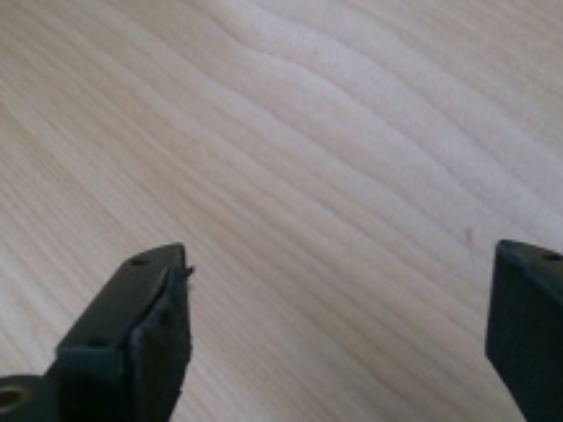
Between the spot at (173,267) and the spot at (19,181), the object deeper in the scene is the spot at (19,181).
As far as I can tell, the spot at (316,3) is 0.19 metres from the camera.
In this photo, of the spot at (69,32) and the spot at (467,134), the more distant one is the spot at (69,32).
Along the camera's viewing axis, the spot at (316,373) is 0.15 metres out.
The 3D distance between the spot at (316,3) and the spot at (467,134) comes to 0.07 metres.
